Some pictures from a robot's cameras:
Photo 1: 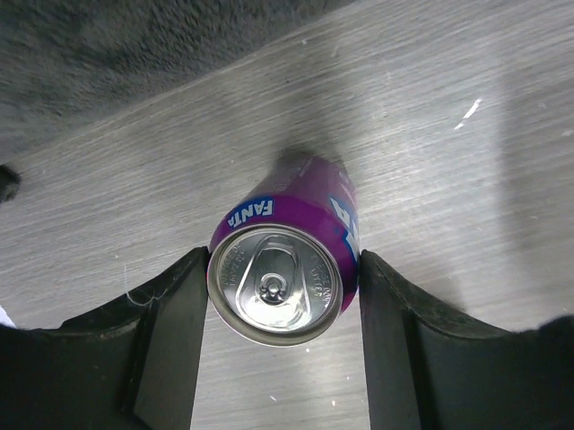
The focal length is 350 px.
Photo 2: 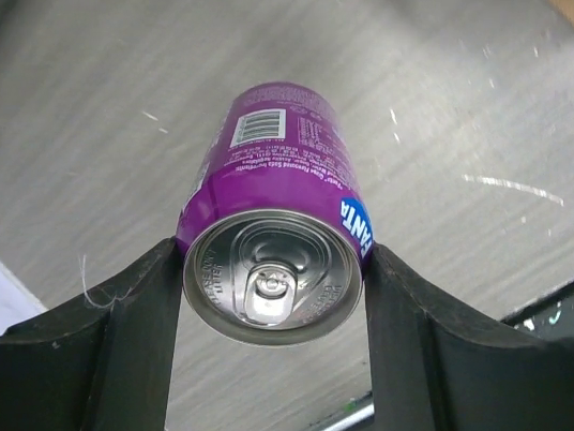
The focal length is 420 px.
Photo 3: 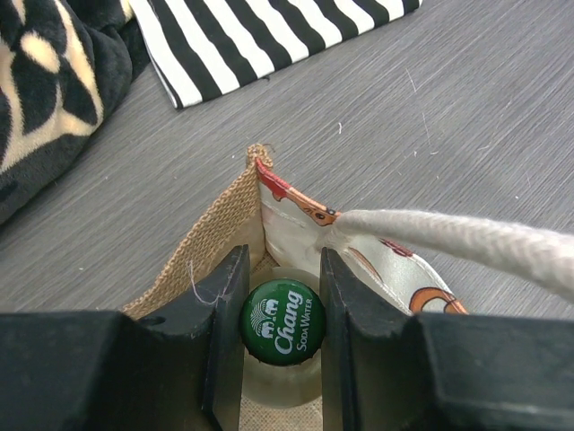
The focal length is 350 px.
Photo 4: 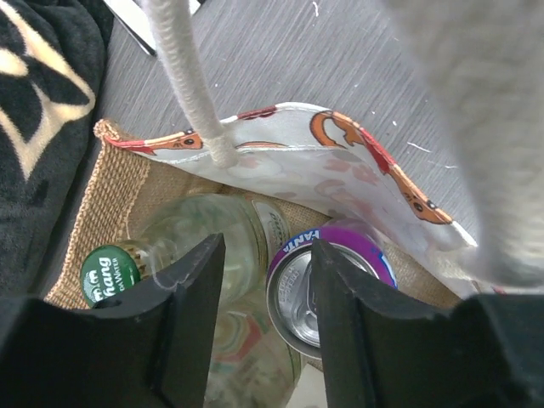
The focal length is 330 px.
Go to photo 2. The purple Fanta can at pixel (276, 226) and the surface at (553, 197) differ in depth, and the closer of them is the purple Fanta can at pixel (276, 226).
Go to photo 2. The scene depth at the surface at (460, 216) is 35 centimetres.
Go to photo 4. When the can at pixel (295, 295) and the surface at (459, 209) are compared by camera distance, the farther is the surface at (459, 209).
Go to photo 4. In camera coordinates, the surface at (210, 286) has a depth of 10 centimetres.
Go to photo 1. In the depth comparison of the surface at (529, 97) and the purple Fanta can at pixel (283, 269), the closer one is the purple Fanta can at pixel (283, 269).
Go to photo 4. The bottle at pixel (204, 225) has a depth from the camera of 15 centimetres.
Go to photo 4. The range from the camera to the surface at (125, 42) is 32 centimetres.
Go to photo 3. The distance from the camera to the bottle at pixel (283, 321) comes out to 11 centimetres.
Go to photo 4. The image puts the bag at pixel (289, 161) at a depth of 17 centimetres.
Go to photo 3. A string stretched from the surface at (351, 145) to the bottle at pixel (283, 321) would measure 24 centimetres.
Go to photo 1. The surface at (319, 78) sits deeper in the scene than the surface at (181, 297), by 12 centimetres.
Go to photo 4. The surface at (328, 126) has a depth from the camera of 13 centimetres.
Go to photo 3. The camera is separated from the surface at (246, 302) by 11 centimetres.
